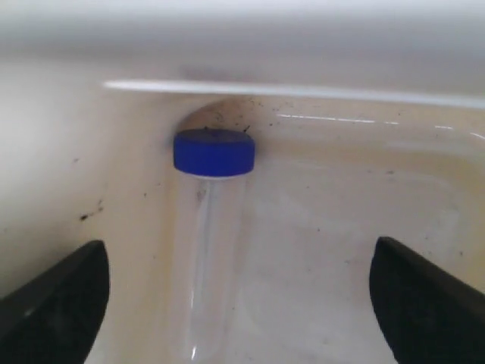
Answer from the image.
What's the approach distance from the fingertips to the tube at <208, 251>? Reply in plain English.

Looks like 2.0 inches.

What is the remaining forward travel for the fingers to reach the blue cap at <213, 152>? Reply in plain English.

1.2 inches or so.

Is the blue cap at <213, 152> on the gripper's line, within 0.5 inches?

Nope.

Does the tube at <208, 251> lie left or right of the jaws? Reply in plain English.

I'd say left.

